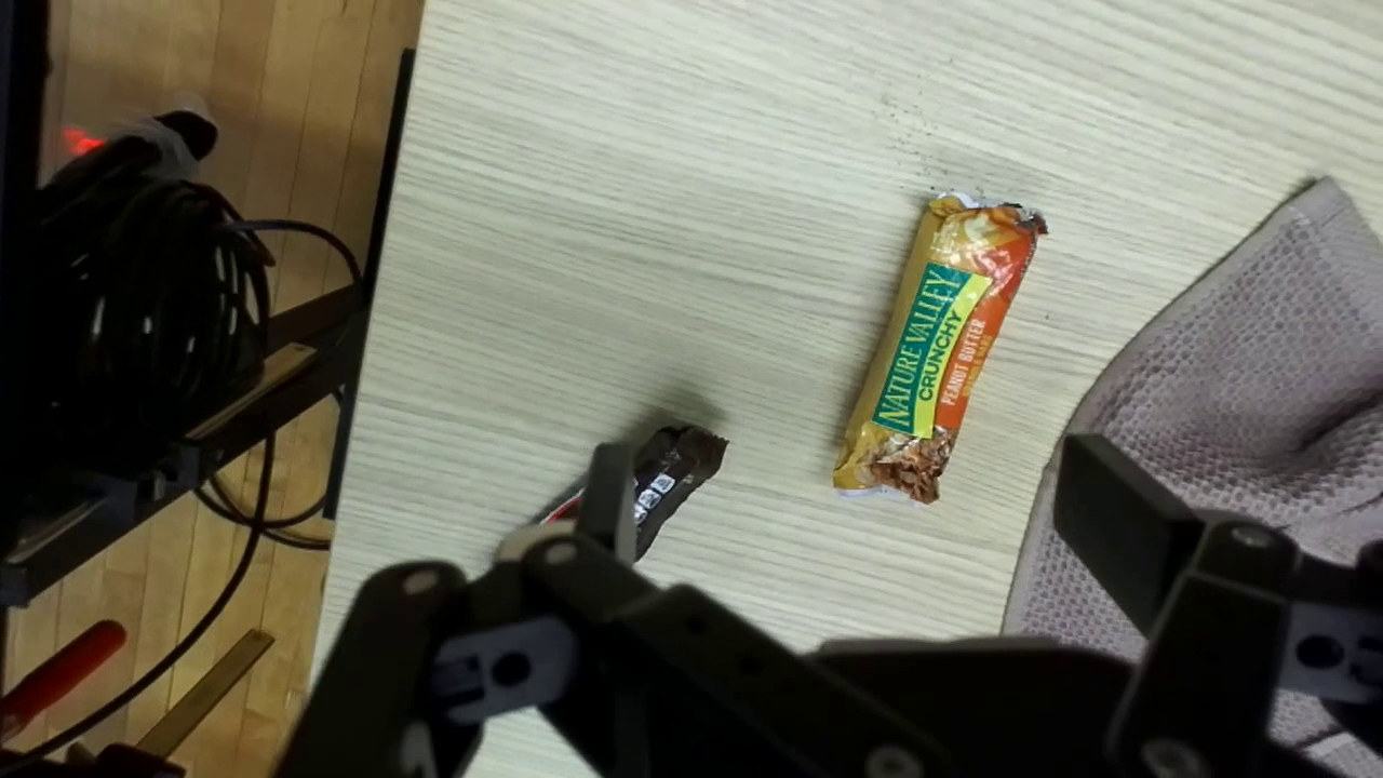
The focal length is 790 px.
For a two-finger grasp, how wide is the Nature Valley Crunchy bar near (977,236)?
Answer:
0.038 meters.
Longest visible extent of the Nature Valley Crunchy bar near (977,236)?
Answer:
0.122 meters.
